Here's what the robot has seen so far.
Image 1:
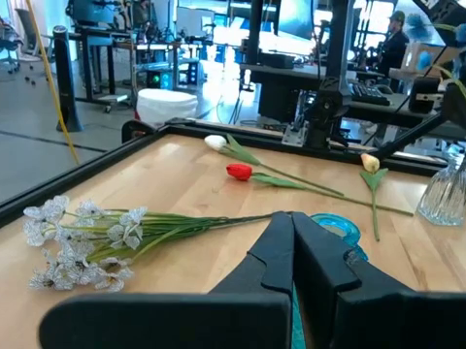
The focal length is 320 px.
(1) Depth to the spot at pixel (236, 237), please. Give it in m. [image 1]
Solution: 0.4 metres
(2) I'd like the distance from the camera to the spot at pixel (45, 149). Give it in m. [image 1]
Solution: 3.1 metres
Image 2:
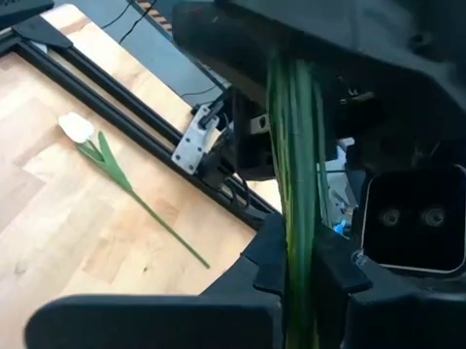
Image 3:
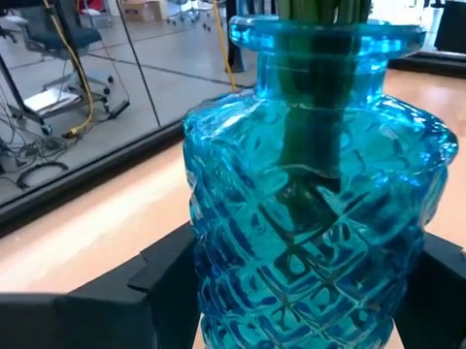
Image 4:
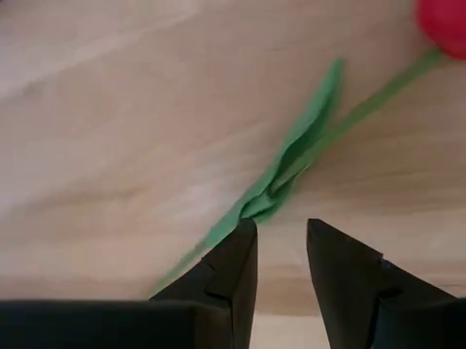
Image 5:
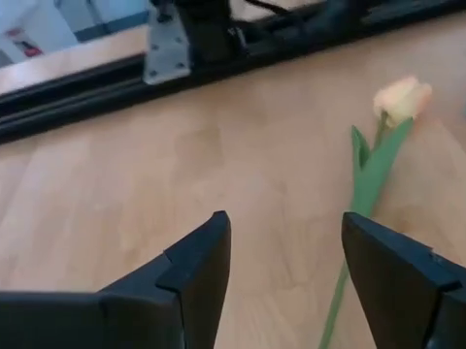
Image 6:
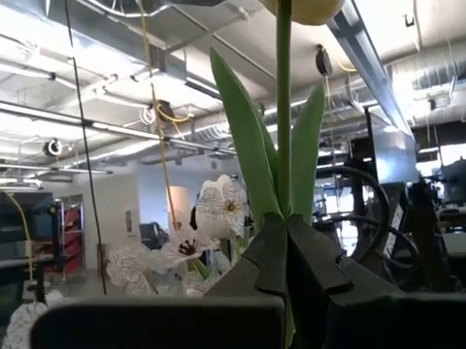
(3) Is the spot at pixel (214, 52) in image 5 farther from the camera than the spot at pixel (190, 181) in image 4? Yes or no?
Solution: yes
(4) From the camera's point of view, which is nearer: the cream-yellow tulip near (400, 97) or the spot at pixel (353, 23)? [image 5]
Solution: the cream-yellow tulip near (400, 97)
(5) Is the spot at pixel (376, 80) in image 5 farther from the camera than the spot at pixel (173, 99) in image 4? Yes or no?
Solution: yes
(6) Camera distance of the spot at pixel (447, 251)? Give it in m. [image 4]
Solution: 0.1 metres
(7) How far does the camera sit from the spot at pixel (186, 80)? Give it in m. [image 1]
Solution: 4.8 metres
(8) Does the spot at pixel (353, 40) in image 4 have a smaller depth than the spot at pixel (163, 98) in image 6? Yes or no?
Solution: yes
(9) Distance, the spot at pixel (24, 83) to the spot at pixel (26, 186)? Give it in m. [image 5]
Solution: 0.2 metres
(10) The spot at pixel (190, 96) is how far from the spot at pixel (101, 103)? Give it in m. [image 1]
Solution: 2.3 metres
